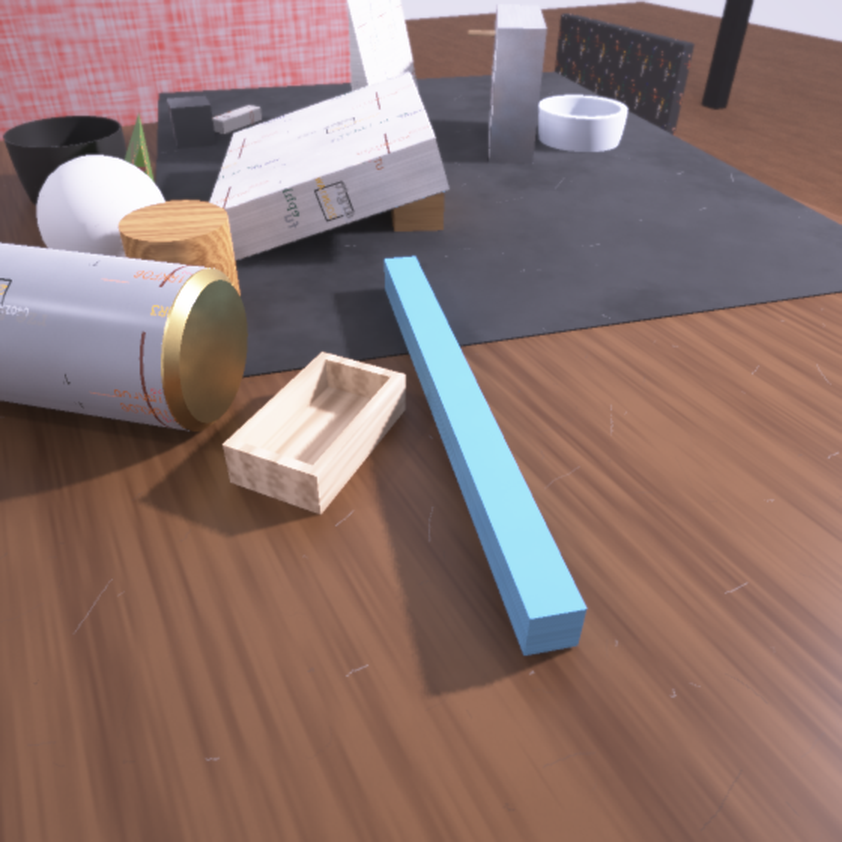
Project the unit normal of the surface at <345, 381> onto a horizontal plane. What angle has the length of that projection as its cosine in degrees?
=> 0°.
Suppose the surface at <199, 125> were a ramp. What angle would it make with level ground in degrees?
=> 90°.
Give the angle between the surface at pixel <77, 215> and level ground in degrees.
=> 64°.
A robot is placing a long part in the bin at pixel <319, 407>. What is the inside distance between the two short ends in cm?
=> 6.3 cm.
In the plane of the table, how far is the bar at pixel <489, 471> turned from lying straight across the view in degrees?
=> 78°.
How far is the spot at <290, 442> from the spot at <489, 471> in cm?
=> 8.5 cm.
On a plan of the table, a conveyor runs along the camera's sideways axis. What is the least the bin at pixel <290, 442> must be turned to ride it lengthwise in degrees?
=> 65°.
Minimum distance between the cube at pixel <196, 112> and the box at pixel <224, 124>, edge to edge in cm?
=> 0.5 cm.
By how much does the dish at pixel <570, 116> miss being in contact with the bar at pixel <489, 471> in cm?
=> 27.9 cm.
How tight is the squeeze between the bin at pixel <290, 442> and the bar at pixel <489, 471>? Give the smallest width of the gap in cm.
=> 1.1 cm.
